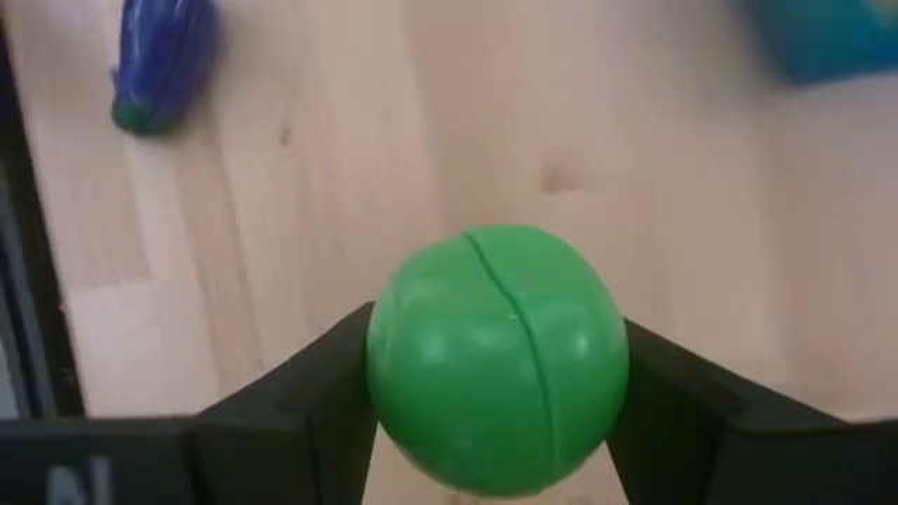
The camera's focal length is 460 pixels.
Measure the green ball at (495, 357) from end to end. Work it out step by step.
Actual size ≈ 4.7 cm
Opposite edges: (435, 245), (560, 479)
Apparent size = √((560 − 435)² + (479 − 245)²) = 265 px
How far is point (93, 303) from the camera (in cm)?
22.9
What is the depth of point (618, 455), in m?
0.091
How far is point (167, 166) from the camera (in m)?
0.222
